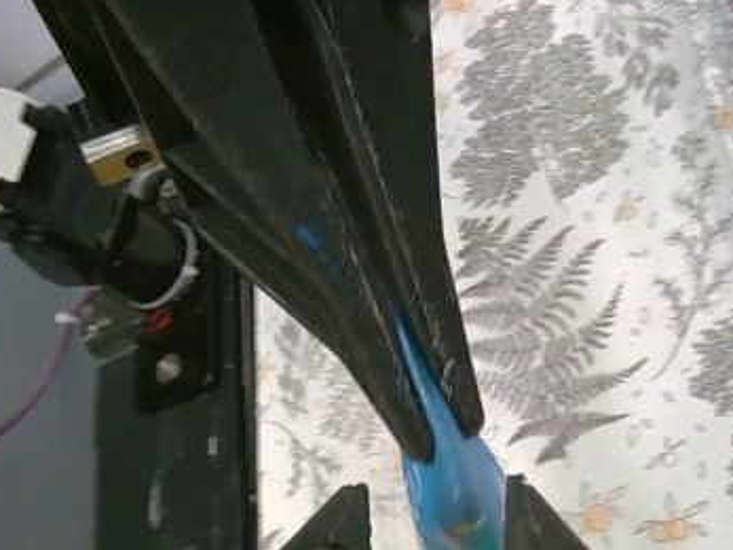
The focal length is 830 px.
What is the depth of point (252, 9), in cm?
12.3
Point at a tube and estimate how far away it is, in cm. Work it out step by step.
Position in the image: (461, 512)
Edge pixels: (404, 473), (501, 470)
Size in the image = sqrt((501 - 404)**2 + (473 - 470)**2) = 97 px
True size ~ 2.1 cm
Depth = focal length * true size / size in the image = 830 * 2.1 / 97 = 18.0 cm
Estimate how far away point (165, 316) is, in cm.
56.3
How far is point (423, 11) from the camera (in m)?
0.134
